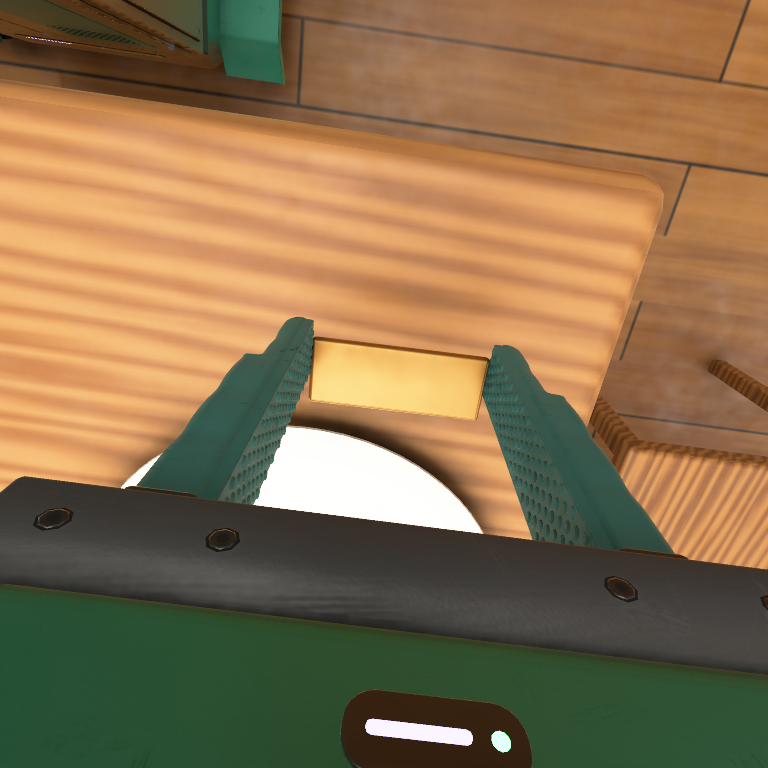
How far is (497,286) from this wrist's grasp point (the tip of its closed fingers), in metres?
0.073

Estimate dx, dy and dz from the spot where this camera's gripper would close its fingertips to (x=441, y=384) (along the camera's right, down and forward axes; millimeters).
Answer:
(17, 11, 1)

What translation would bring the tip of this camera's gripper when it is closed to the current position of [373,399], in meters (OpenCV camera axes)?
(-0.012, 0.018, 0.005)

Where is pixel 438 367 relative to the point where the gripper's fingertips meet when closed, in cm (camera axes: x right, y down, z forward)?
(1.6, 0.4, -0.2)

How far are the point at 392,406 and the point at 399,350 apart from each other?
0.085 ft

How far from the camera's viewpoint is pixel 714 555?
67.5cm

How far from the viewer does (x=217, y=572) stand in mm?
65

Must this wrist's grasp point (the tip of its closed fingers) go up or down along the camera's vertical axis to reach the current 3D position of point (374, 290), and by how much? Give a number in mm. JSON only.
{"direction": "up", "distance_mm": 36}

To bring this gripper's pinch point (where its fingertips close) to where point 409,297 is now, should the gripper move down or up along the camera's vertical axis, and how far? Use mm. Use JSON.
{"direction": "up", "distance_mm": 33}

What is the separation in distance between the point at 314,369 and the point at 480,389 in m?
0.071

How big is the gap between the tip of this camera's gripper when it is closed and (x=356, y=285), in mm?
59

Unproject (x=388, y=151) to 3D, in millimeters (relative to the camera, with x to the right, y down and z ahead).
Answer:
(2, -106, 225)

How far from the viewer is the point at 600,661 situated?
0.060 m

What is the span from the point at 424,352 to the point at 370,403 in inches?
1.29

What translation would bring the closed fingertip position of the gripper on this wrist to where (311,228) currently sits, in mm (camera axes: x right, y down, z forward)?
(-42, -64, 29)

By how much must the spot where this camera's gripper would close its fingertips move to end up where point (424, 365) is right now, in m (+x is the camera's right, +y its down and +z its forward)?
(0.010, 0.003, -0.003)

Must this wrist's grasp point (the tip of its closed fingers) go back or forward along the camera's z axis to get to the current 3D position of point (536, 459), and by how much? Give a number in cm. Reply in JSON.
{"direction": "back", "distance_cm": 7.1}

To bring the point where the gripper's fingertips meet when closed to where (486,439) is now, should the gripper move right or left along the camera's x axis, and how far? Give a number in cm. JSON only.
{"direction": "right", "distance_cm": 5.2}

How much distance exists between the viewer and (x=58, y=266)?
9.78 inches

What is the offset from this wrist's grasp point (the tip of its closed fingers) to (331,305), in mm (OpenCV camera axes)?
(-34, -29, 45)
